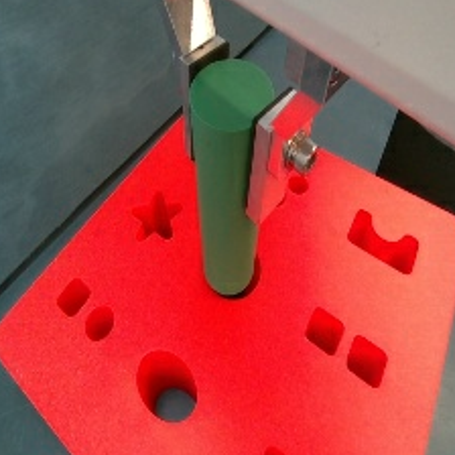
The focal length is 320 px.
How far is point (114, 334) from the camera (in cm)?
19.2
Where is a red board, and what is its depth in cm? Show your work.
Position in the image: (100, 360)
Edges: (33, 284), (441, 369)
Size in pixels = sqrt((441 - 33)**2 + (369 - 284)**2) = 417 px
Actual size ~ 24.9 cm
Depth = focal length * actual size / size in pixels = 320 * 24.9 / 417 = 19.1 cm
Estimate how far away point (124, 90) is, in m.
0.330
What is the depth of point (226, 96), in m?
0.120
